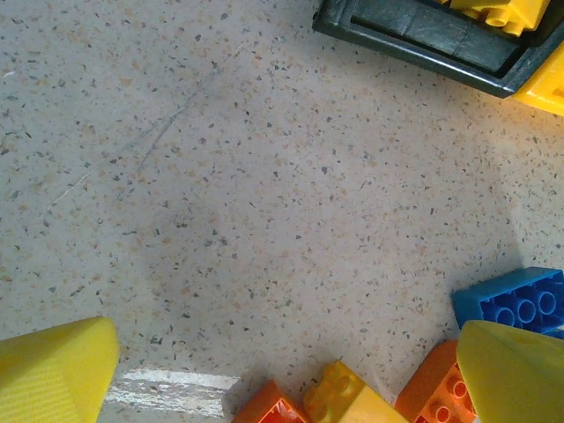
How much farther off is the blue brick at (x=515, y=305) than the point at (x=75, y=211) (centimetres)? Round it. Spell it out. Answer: Four centimetres
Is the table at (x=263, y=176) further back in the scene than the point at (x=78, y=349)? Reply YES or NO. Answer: YES
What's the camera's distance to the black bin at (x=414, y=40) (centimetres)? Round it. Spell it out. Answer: Seventeen centimetres
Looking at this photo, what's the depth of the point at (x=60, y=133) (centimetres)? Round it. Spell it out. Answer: Sixteen centimetres
